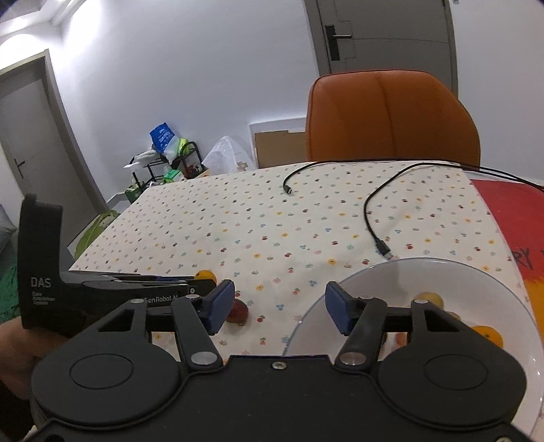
Query: Estimate the camera's range to pixel x=209, y=81. Don't use digits.
Result: One hundred fifty-one centimetres
Query: For the log: distance between pixel x=310, y=350 and pixel x=209, y=81? Don't use digits.
Result: One hundred eighty centimetres
Query: How far does the camera sit from pixel x=221, y=110? Don't use digits.
Result: One hundred sixty-three centimetres
Query: When you look at this photo, can you tell me which of the two, pixel x=256, y=110 or pixel x=103, y=176, is positioned farther away from the camera that took it?
Result: Pixel x=103, y=176
Query: What's the range from the camera to pixel x=276, y=124? Don't use digits.
Result: One hundred sixty centimetres
Query: Is pixel x=127, y=48 more remote from the camera than pixel x=310, y=350?
Result: Yes
Query: What distance separates pixel x=127, y=48 from pixel x=256, y=110? Don't use digits.
Result: One hundred twenty-six centimetres
